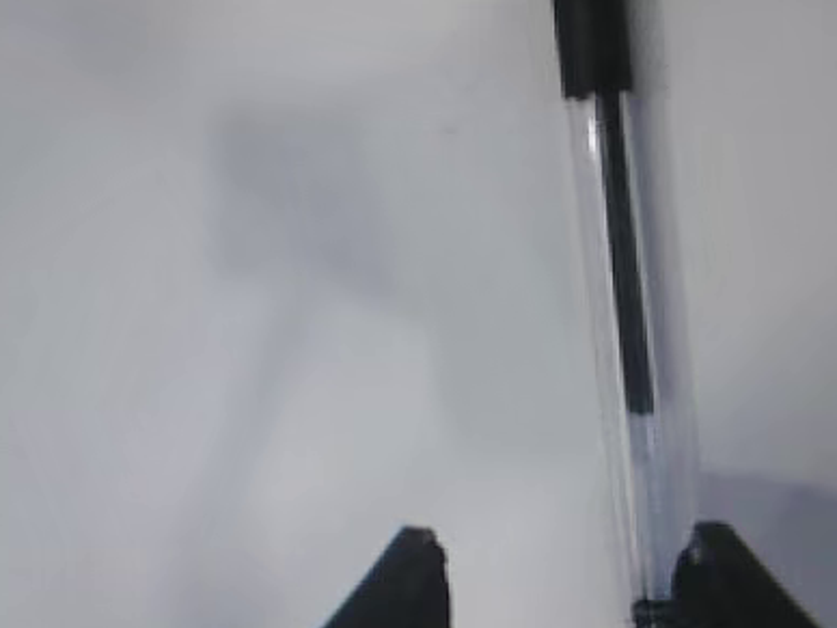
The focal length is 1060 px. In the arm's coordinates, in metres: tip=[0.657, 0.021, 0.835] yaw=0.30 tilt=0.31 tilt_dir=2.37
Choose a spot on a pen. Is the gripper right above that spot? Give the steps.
Pen: at (615, 268)
Where the gripper would land: (589, 464)
Offset right in the picture ~ 0.003 m
Offset up in the picture ~ 0.029 m
Picture right, in the arm's axes = (cos(yaw), sin(yaw)) = (cos(0.30), sin(0.30)) = (0.955, 0.296)
Picture up, in the arm's axes = (-sin(yaw), cos(yaw)) = (-0.296, 0.955)
Move = offset right * picture right + offset up * picture up = 0.003 * (0.955, 0.296) + 0.029 * (-0.296, 0.955) = (-0.006, 0.029) m
Goal = tip + move = (0.657, 0.021) + (-0.006, 0.029) = (0.651, 0.050) m
Length of the move = sqrt((-0.006)**2 + 0.029**2) = 0.030 m
Lined up (within 0.02 m)? 0.030 >= 0.02, so no
